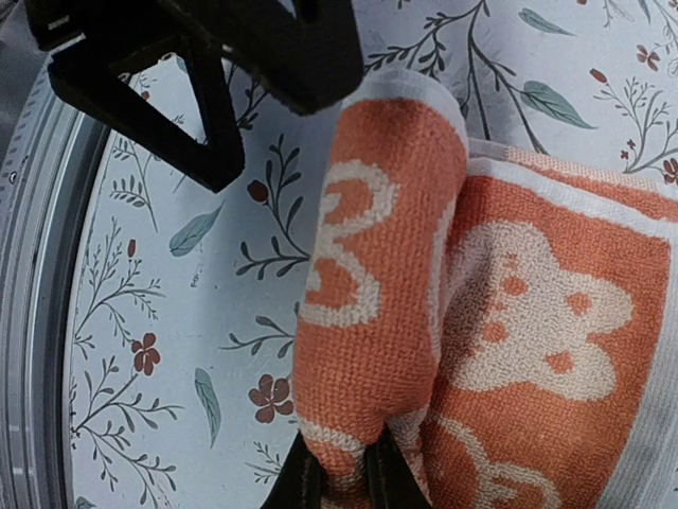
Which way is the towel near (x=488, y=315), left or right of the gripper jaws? Right
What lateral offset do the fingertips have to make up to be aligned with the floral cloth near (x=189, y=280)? Left 62 mm
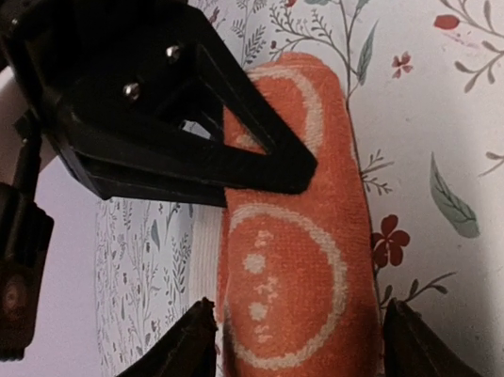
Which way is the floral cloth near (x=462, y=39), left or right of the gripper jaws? Right
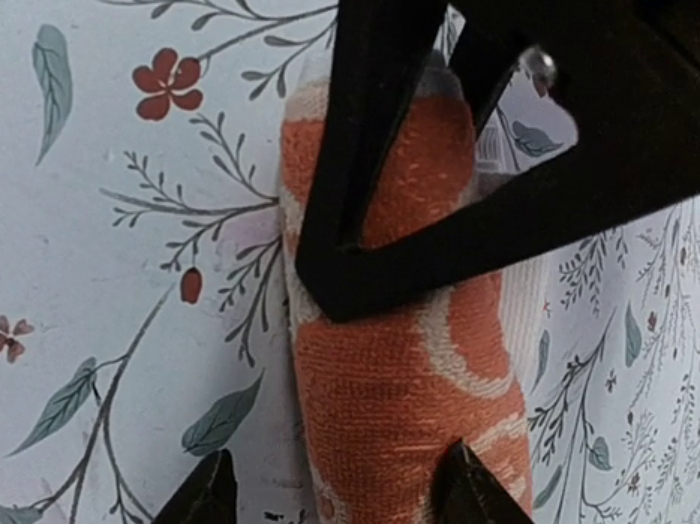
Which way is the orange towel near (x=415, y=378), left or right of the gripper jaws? Right
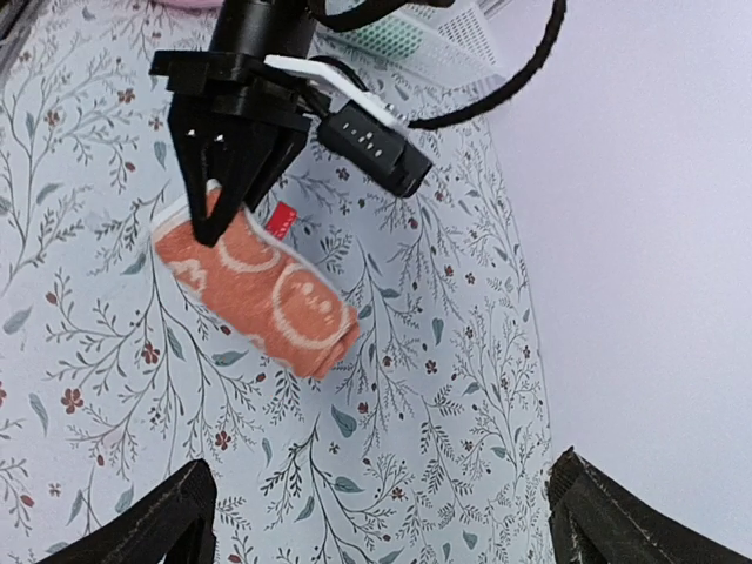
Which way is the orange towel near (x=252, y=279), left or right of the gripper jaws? Left
